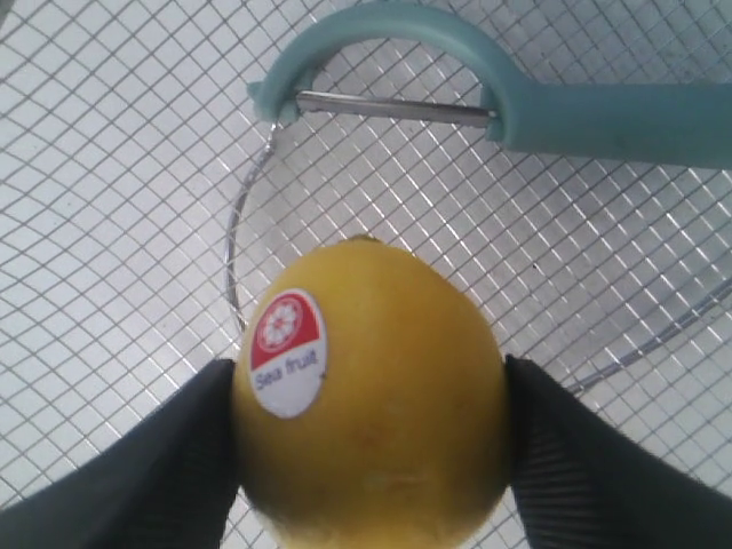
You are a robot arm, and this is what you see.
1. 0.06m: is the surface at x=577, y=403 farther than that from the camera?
yes
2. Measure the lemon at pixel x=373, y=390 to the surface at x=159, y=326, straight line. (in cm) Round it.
11
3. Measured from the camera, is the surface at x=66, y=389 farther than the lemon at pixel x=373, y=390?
yes
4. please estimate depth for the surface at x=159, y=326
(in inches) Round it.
7
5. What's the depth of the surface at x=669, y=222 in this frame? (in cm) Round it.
17
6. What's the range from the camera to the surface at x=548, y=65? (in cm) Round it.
16
